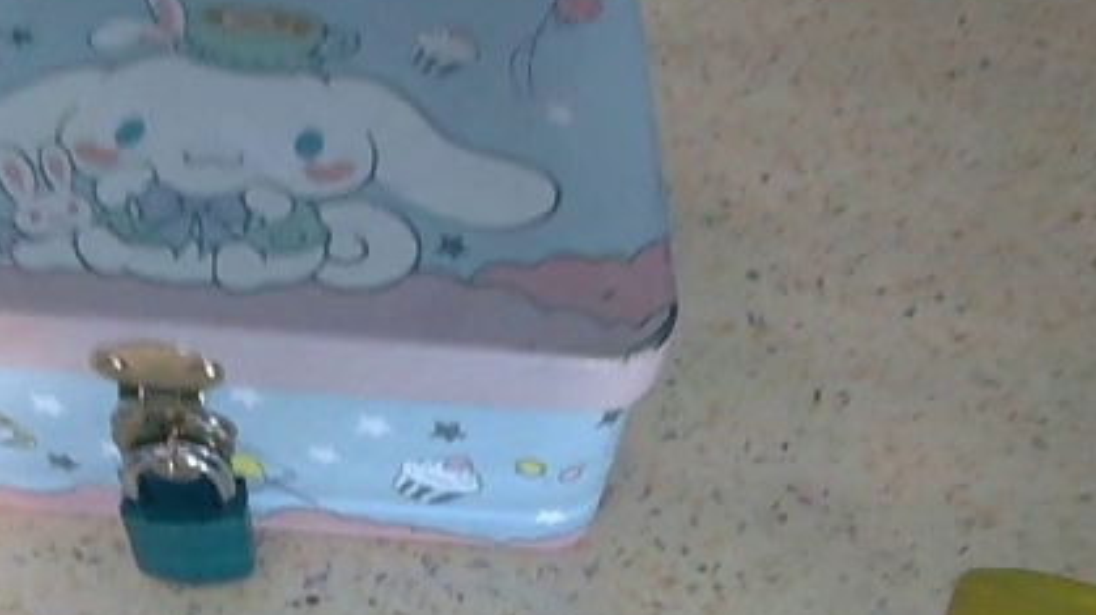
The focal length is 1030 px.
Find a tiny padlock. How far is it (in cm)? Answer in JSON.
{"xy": [187, 522], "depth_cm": 19.6}
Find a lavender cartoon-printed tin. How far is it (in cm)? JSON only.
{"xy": [325, 153], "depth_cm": 19.4}
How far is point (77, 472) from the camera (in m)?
0.210
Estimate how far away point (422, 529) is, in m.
0.218
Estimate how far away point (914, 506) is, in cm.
23.1
